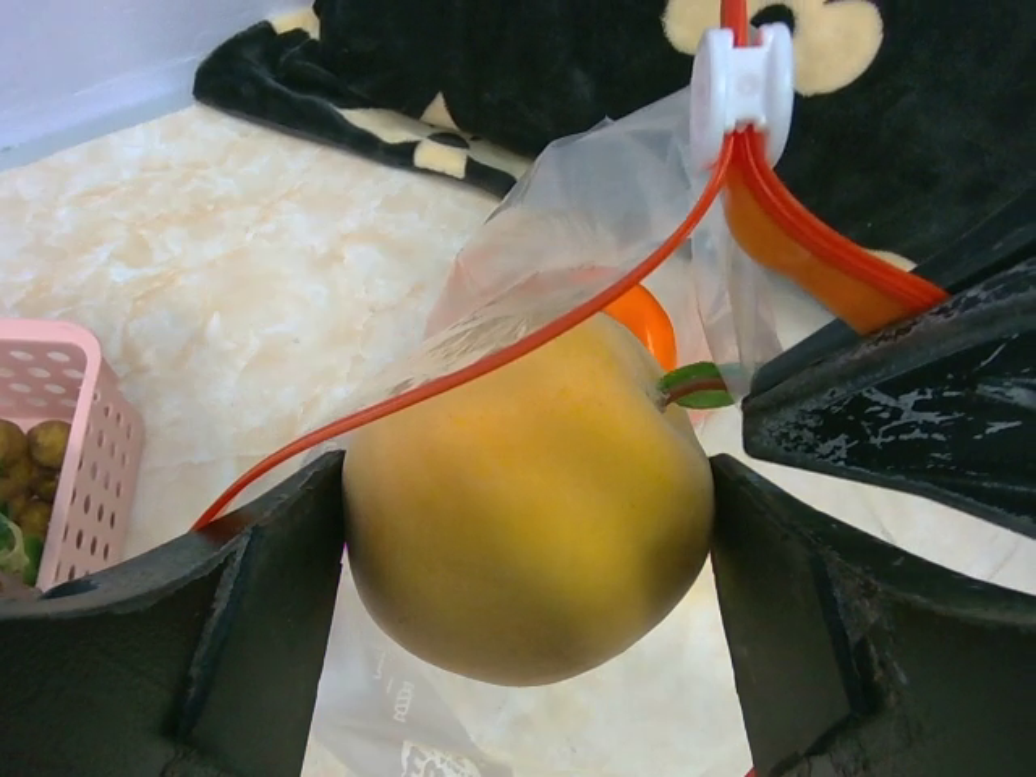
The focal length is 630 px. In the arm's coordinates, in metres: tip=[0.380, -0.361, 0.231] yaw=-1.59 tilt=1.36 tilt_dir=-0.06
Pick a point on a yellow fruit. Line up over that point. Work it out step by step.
Yellow fruit: pixel (526, 486)
Spot straight below the gripper: (530, 470)
Error right in the picture ≈ -0.007 m
Error up in the picture ≈ -0.019 m
Picture right, in the arm's axes = (cos(yaw), sin(yaw)) = (cos(-1.59), sin(-1.59)) = (-0.019, -1.000)
Picture up, in the arm's axes = (-sin(yaw), cos(yaw)) = (1.000, -0.019)
Move = error right × picture right + error up × picture up = -0.007 × (-0.019, -1.000) + (-0.019) × (1.000, -0.019) = (-0.019, 0.007) m
New position = tip + move = (0.380, -0.361) + (-0.019, 0.007) = (0.361, -0.354) m
Distance to move = √((-0.019)² + 0.007²) = 0.02025 m
Already lined up (within 0.02 m)? 0.02025 ≥ 0.02, so no
